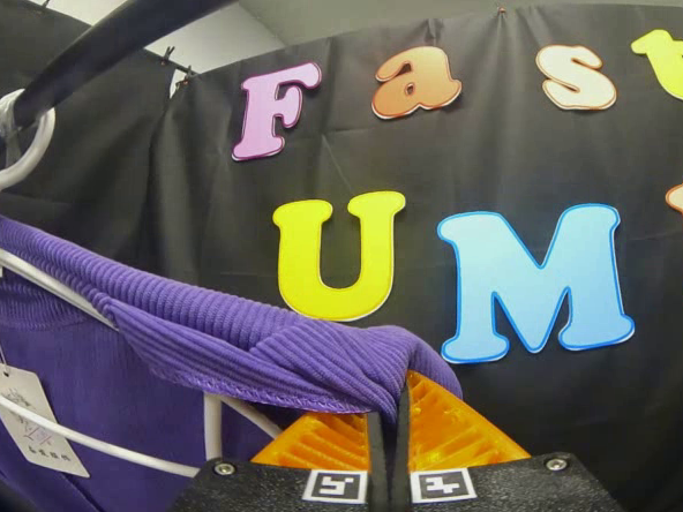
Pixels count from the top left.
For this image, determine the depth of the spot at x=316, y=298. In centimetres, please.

81.3 centimetres

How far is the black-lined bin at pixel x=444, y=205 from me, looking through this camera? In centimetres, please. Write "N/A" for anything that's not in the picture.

N/A

